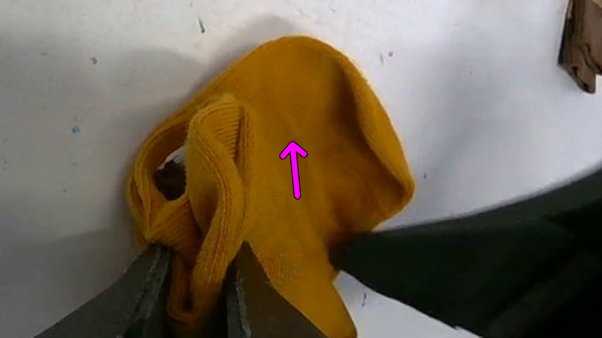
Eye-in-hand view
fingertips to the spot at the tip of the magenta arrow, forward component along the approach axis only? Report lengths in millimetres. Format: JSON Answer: {"answer_mm": 39}
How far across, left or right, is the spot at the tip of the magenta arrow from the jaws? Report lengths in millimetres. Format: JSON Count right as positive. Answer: {"right_mm": 24}
